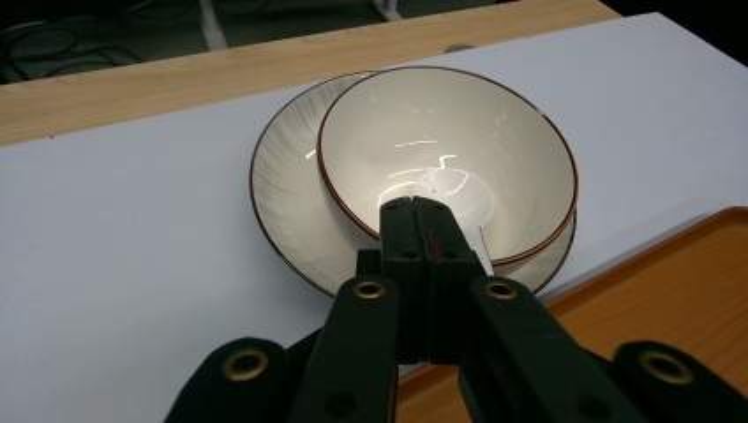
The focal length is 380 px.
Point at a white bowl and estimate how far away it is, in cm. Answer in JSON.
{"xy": [424, 118], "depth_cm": 20.6}
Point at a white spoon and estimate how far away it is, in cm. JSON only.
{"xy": [452, 187], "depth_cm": 21.0}
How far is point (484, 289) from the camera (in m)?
0.073
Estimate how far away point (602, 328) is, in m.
0.199
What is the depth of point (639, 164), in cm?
28.0
